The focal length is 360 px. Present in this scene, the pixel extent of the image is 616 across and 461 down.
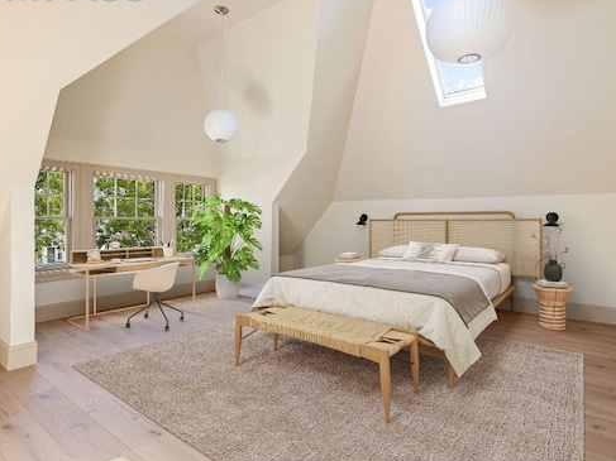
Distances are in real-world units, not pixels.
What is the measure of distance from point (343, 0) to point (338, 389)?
12.2 feet

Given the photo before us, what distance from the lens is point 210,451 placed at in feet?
6.31

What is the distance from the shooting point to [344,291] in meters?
3.04

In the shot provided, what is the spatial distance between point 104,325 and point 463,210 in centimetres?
479

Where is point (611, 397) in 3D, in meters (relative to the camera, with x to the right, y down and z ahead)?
(2.05, 1.12, 2.35)

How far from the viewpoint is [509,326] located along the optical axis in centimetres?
394

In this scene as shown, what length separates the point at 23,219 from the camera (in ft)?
9.81

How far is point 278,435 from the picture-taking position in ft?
6.71

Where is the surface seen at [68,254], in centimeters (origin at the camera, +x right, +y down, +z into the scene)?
(-299, 29, 462)

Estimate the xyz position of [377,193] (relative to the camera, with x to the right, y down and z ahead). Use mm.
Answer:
(1144, -601, 5731)

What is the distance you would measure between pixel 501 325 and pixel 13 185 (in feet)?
16.0

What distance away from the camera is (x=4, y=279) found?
10.2ft

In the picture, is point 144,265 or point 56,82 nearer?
point 56,82

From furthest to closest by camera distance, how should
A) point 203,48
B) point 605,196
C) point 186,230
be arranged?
point 186,230, point 203,48, point 605,196

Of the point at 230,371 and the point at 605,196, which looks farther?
the point at 605,196

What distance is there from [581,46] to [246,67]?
366 centimetres

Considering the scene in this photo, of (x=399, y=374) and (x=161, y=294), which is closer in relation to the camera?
(x=399, y=374)

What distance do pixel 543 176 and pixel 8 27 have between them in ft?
16.8

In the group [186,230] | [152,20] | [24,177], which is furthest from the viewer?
[186,230]

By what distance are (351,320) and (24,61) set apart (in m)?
2.82

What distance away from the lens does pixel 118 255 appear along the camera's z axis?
4.70 m

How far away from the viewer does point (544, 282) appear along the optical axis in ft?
13.0

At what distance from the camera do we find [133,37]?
244 cm
